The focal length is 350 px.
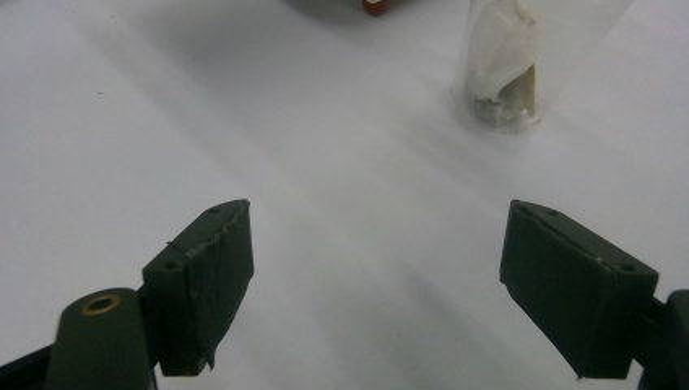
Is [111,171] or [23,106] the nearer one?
[111,171]

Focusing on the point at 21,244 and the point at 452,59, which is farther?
the point at 452,59

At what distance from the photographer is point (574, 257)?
71mm

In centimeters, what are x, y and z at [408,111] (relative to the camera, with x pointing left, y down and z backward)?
(-3.4, -4.3, -18.3)

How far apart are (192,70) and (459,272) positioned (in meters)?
0.174

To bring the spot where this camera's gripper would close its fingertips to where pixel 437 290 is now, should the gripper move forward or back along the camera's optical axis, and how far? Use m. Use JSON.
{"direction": "forward", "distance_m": 0.021}

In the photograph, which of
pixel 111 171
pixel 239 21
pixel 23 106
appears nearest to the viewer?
pixel 111 171

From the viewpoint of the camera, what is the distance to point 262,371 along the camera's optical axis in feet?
0.386

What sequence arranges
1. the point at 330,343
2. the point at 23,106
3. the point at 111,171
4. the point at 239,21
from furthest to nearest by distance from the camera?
the point at 239,21 → the point at 23,106 → the point at 111,171 → the point at 330,343

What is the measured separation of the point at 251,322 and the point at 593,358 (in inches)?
3.98

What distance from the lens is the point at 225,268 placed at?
0.077 metres

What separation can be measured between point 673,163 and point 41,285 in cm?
27.8

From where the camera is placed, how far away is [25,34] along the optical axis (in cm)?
21.4

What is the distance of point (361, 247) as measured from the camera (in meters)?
0.142

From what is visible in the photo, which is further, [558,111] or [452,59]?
[452,59]

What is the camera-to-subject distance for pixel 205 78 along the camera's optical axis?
0.637 ft

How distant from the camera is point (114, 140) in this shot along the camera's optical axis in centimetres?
16.9

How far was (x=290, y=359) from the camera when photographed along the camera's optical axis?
12.0cm

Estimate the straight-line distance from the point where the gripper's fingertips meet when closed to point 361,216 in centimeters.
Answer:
3.7

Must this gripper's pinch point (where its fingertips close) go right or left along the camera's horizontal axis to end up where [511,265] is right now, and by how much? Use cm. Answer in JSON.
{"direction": "right", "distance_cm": 3.4}

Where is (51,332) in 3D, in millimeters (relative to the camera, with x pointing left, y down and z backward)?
(102, 48, -123)

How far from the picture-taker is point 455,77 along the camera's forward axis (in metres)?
0.188

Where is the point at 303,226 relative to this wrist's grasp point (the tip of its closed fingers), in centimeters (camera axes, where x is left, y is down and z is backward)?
(2.6, 0.7, -3.4)

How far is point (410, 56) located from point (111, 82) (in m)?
0.168

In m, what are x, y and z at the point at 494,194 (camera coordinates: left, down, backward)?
(-0.067, 0.000, -0.157)

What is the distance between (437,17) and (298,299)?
0.661 ft

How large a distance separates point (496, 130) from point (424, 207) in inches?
2.28
